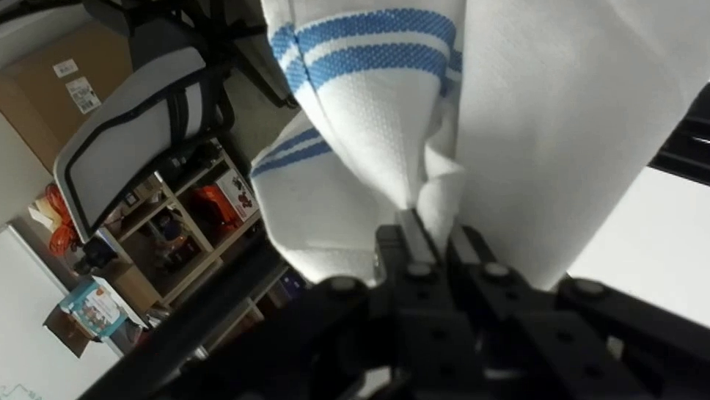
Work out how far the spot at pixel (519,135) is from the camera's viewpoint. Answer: 16.5 cm
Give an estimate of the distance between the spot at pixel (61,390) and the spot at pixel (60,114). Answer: 165.7 cm
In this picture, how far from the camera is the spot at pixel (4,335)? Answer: 300.9 cm
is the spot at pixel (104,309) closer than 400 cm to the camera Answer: yes
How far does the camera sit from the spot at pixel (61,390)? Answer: 319.2 cm
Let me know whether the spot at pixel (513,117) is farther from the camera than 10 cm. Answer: yes
